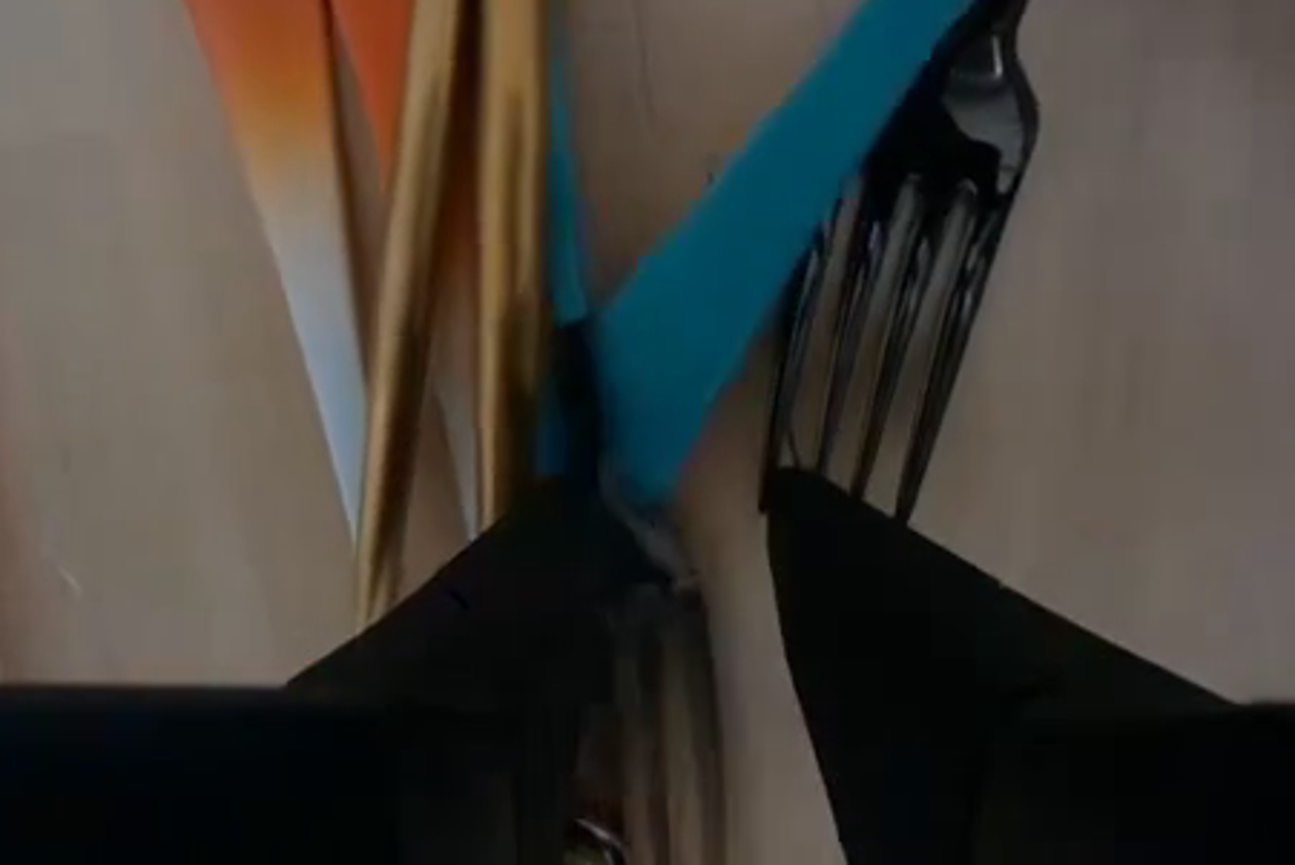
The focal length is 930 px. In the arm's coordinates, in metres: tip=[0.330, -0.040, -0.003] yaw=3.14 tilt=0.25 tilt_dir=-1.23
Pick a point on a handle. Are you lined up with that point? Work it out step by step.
Handle: at (624, 441)
Spot straight below the gripper: (700, 516)
Gap right in the image ~ -0.009 m
Gap up in the image ~ 0.010 m
Image right, in the arm's axes = (cos(yaw), sin(yaw)) = (cos(3.14), sin(3.14)) = (-1.000, 0.002)
Image up, in the arm's axes = (-sin(yaw), cos(yaw)) = (-0.002, -1.000)
Move = gap right * image right + gap up * image up = -0.009 * (-1.000, 0.002) + 0.010 * (-0.002, -1.000) = (0.009, -0.010) m
New position = tip + move = (0.330, -0.040) + (0.009, -0.010) = (0.339, -0.050) m
Distance to move = sqrt(0.009**2 + (-0.010)**2) = 0.013 m
Lined up (within 0.02 m)? 0.013 < 0.02, so yes
